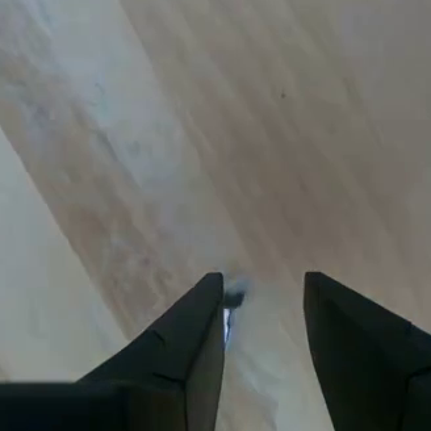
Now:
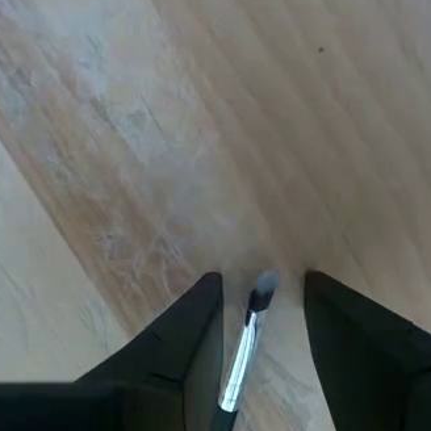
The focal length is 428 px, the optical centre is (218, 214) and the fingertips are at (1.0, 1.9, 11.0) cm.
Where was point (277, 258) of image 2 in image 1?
[246, 264]
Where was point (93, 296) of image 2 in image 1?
[94, 296]
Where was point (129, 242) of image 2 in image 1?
[124, 250]
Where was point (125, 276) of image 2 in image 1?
[120, 278]
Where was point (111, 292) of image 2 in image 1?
[108, 292]
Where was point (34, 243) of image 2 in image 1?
[50, 248]
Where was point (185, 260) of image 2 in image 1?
[170, 264]
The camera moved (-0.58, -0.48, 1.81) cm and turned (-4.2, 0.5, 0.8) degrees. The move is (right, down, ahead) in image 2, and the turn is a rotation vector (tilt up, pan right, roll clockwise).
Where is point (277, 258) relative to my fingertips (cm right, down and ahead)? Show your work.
Same point in image 1: (246, 264)
Lens distortion: small
Corrected for the turn = (246, 264) rotated by (4.2, -0.5, -0.8) degrees = (243, 232)
Shift in x = 243 - 277 = -34 px
Pixels from centre = 243 - 218 = 25 px
Depth = (focal length * move right - pixels from centre * move ahead) / shift = (428 * (-0.58) - 25 * 1.81) / (-34) = (-248.24 - 45.25) / (-34) = -293.49 / (-34) = 8.6 cm
Right of the camera = (x - centre x) * depth / focal length = (277 - 218) * 8.6 / 428 = 1.2 cm
Down from the camera = (y - centre y) * depth / focal length = (258 - 214) * 8.6 / 428 = 0.9 cm
Offset = (right, down, depth) - fingertips = (1.2, 0.9, 8.6) - (1.0, 1.9, 11.0) = (0.2, -1.0, -2.4) cm
Would the fingertips close on that exact spot? maybe
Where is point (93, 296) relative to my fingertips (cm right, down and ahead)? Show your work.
Same point in image 1: (94, 296)
Lens distortion: small
Corrected for the turn = (94, 296) rotated by (4.2, -0.5, -0.8) degrees = (92, 266)
Shift in y = 266 - 296 = -30 px
Pixels from centre = 266 - 214 = 52 px
Depth = (focal length * move down - pixels from centre * move ahead) / shift = (428 * (-0.48) - 52 * 1.81) / (-30) = (-205.44 - 94.12) / (-30) = -299.56 / (-30) = 10.0 cm
Right of the camera = (x - centre x) * depth / focal length = (93 - 218) * 10.0 / 428 = -2.9 cm
Down from the camera = (y - centre y) * depth / focal length = (296 - 214) * 10.0 / 428 = 1.9 cm
Offset = (right, down, depth) - fingertips = (-2.9, 1.9, 10.0) - (1.0, 1.9, 11.0) = (-3.9, 0.0, -1.0) cm
Would the fingertips close on that exact spot? maybe
